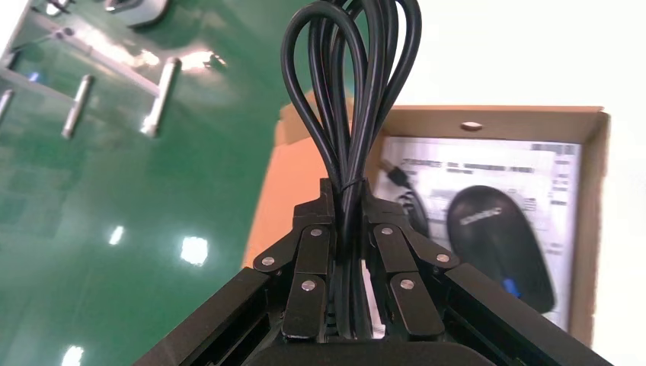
Operator: In this picture, how far from the camera is point (427, 145) (centimeters)? Roughly is fine.
Robot: about 34 centimetres
Operator: How far into the scene is point (439, 70), counting from the camera (centimeters)? Roughly is fine.
Robot: about 35 centimetres
Operator: How far is it from point (522, 266) over to point (426, 61) (centimeters)? Roughly is fine.
Robot: about 23 centimetres
Operator: What distance separates point (399, 171) from the camera (centimeters)? Roughly is fine.
Robot: about 34 centimetres
